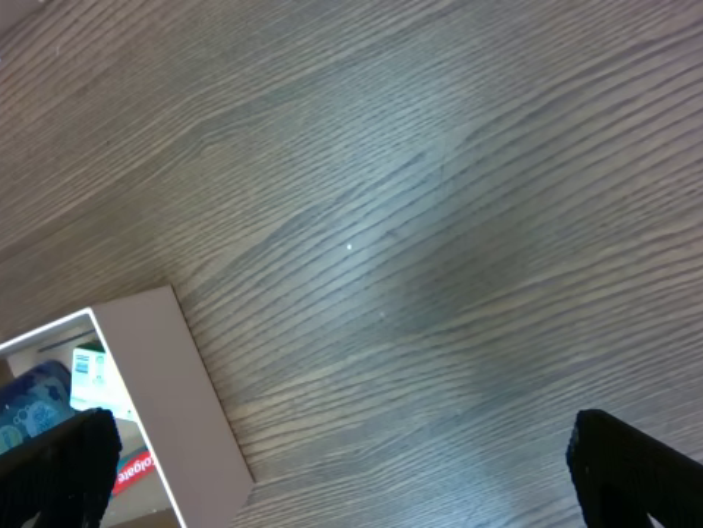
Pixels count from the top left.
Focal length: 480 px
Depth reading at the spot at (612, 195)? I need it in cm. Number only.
34.0
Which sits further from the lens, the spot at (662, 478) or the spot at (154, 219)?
spot at (154, 219)
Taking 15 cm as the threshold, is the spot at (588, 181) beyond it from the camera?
yep
